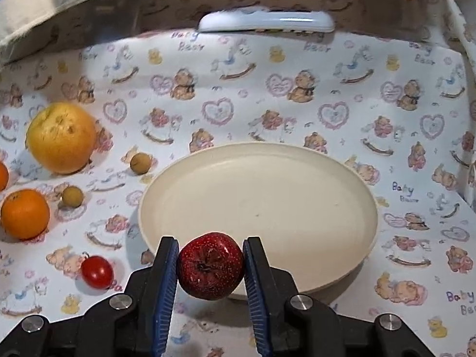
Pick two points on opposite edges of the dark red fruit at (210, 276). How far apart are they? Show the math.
True size ≈ 2.7 cm
Endpoints: (210, 232), (210, 300)
Size in pixels = 300 - 232 = 68 px
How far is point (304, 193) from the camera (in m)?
0.27
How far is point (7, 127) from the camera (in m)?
0.39
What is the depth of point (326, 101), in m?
0.30
